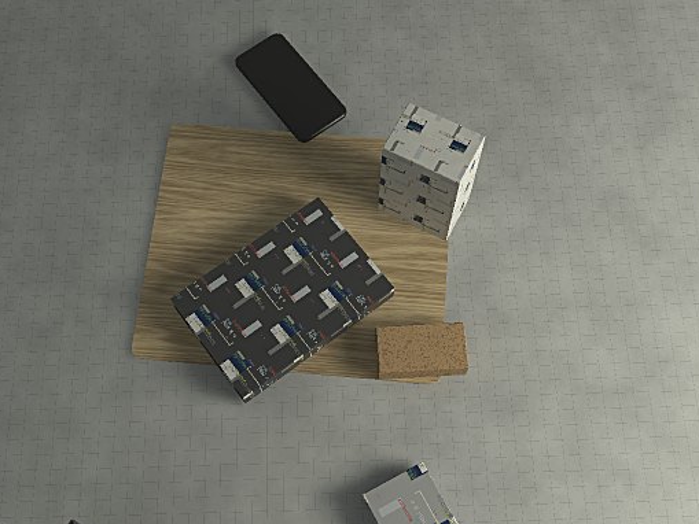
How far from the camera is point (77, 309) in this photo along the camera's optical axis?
1171 millimetres

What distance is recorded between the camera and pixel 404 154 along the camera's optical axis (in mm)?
1068

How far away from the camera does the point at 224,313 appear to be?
1136 mm

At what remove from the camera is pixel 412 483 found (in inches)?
42.06

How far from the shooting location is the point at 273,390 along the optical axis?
1.134 meters

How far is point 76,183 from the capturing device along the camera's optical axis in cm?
123.3

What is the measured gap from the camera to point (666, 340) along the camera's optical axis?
3.801ft

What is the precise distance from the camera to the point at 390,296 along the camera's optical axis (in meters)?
1.170

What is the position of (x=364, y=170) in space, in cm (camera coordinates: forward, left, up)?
(123.8, -1.9, 11.5)

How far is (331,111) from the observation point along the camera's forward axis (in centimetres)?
126.0

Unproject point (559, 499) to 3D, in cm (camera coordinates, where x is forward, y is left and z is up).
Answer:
(109.0, -23.1, -26.2)
